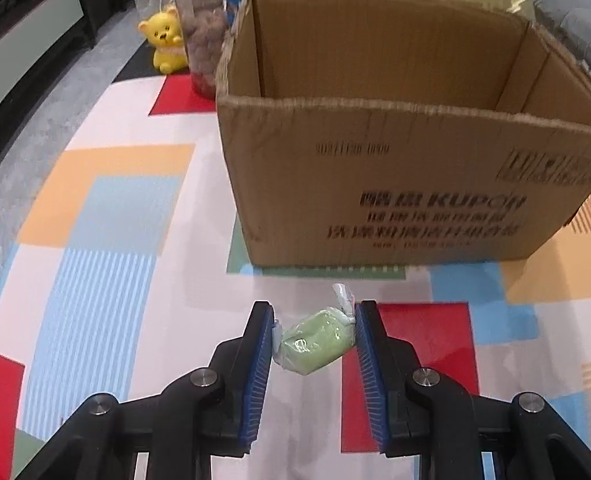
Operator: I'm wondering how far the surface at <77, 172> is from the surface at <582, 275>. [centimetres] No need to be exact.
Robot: 52 cm
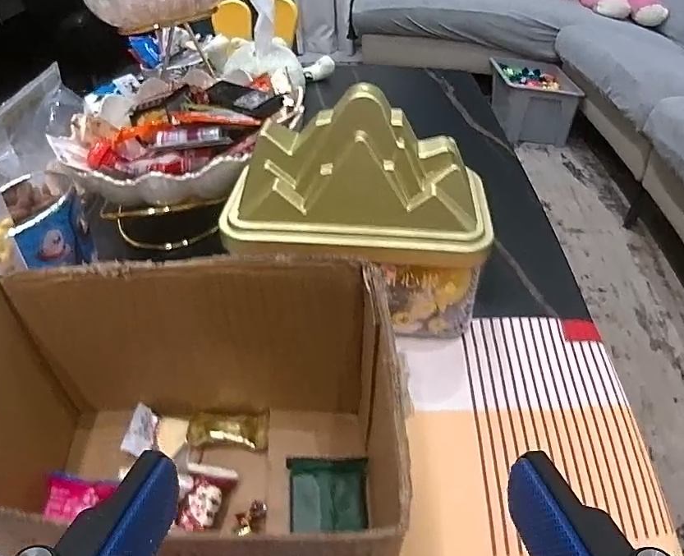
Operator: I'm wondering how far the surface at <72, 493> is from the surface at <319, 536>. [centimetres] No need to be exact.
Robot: 21 cm
